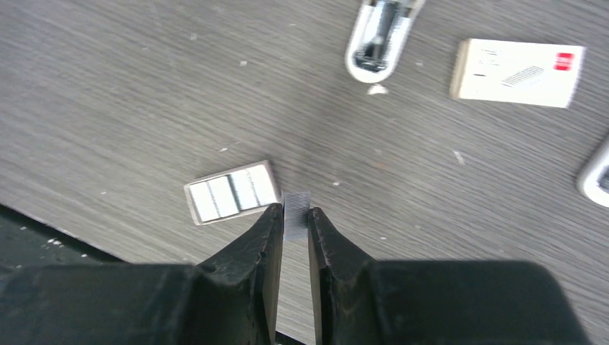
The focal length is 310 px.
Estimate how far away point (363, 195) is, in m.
0.202
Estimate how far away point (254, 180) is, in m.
0.198
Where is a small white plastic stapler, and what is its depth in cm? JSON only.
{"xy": [380, 34], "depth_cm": 16.2}
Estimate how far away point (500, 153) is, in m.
0.185
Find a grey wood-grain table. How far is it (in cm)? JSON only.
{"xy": [108, 86], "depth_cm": 20.3}
